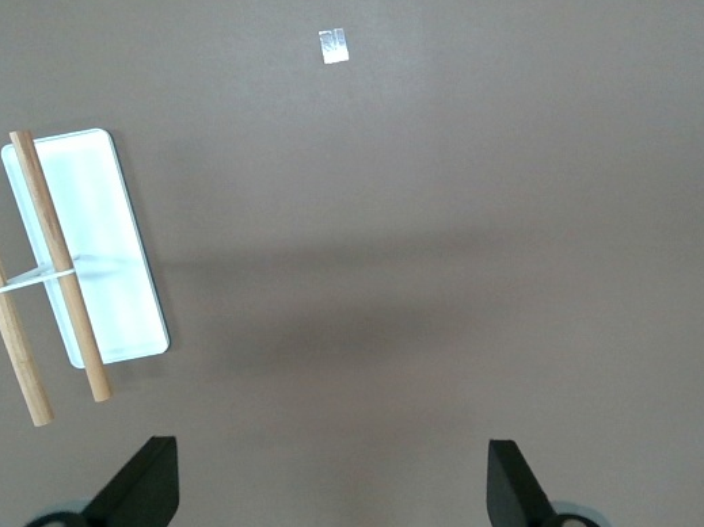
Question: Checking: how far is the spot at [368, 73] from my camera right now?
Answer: 0.519 m

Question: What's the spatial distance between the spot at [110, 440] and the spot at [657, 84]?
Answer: 0.710 m

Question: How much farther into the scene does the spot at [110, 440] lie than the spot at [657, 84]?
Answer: 0.081 m

